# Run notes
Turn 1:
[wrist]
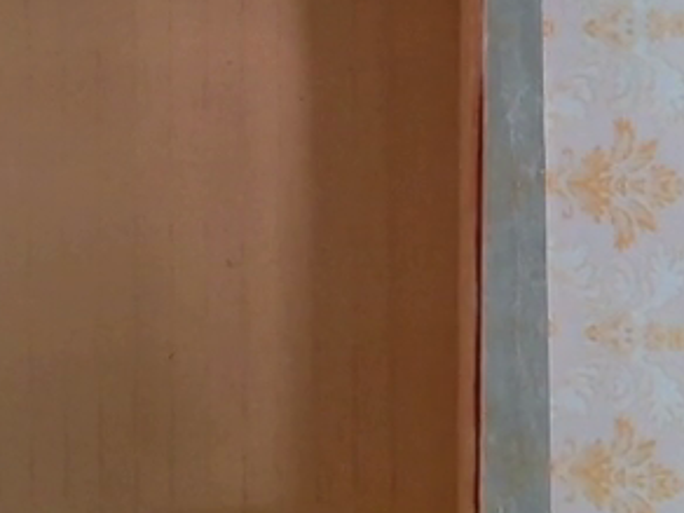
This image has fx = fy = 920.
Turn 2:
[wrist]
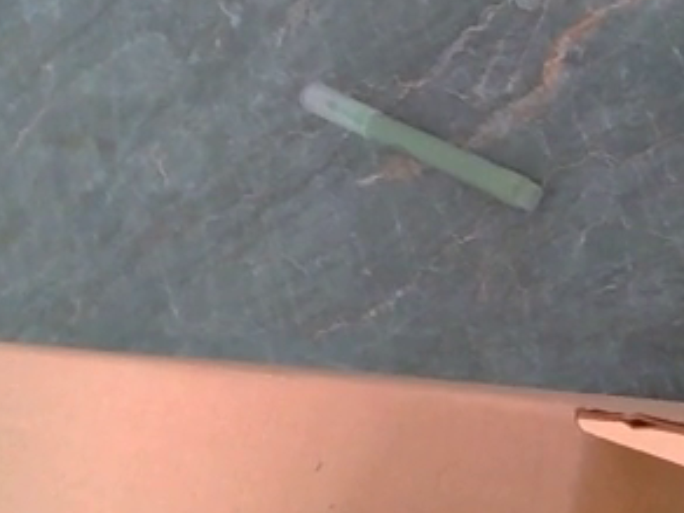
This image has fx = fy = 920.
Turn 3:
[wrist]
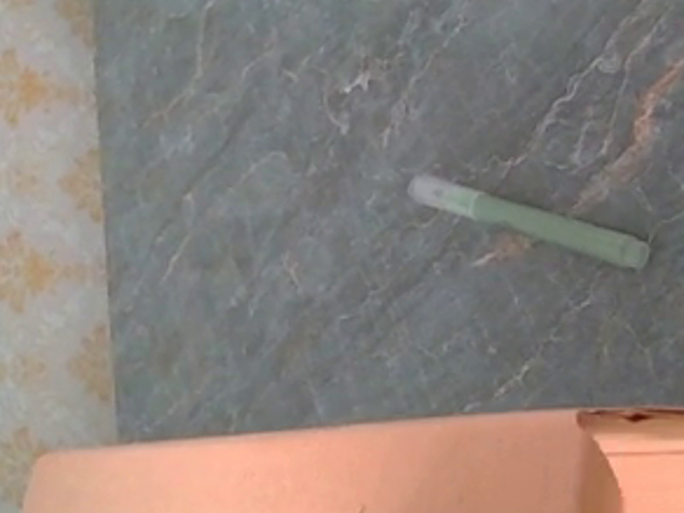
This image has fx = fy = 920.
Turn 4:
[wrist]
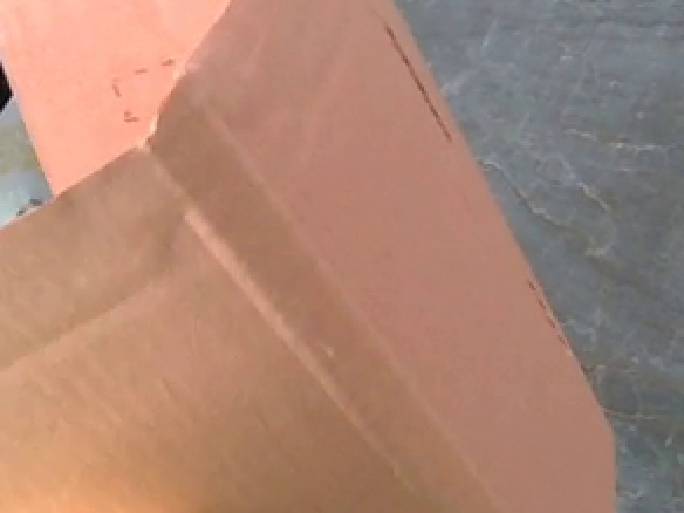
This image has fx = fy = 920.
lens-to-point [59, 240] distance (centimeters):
7.5
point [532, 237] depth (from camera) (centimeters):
41.9
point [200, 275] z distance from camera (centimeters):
7.6
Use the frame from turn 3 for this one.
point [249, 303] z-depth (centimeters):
52.4
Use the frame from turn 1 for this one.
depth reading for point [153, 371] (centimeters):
11.5
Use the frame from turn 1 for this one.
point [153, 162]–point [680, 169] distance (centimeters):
33.4
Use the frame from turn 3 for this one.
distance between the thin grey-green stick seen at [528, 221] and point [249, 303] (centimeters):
21.5
